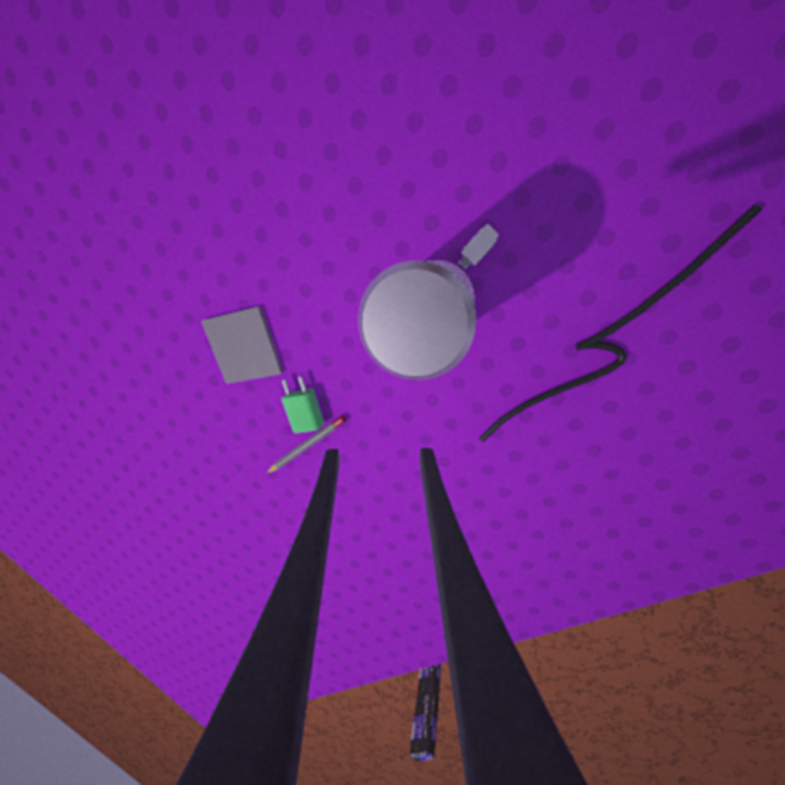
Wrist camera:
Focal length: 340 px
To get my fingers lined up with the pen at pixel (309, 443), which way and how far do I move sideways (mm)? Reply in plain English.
With respect to the gripper tips, the lateral displacement of the pen at pixel (309, 443) is 79 millimeters left.
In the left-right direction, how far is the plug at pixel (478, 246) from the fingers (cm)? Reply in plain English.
Measured sideways from the fingers, the position of the plug at pixel (478, 246) is 7.9 centimeters right.
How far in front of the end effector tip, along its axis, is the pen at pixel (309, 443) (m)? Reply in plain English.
The fingertips would draw even with the pen at pixel (309, 443) after a forward move of 0.206 meters.
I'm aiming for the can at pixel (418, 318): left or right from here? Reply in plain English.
In the photo, the can at pixel (418, 318) is found to the right of the gripper.
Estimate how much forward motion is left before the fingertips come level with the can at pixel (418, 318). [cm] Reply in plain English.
In the pointing direction, the distance still to close between the jaws and the can at pixel (418, 318) is 9.2 centimeters.
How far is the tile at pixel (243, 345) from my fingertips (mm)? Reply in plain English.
The distance from the fingertips to the tile at pixel (243, 345) is 286 millimeters.
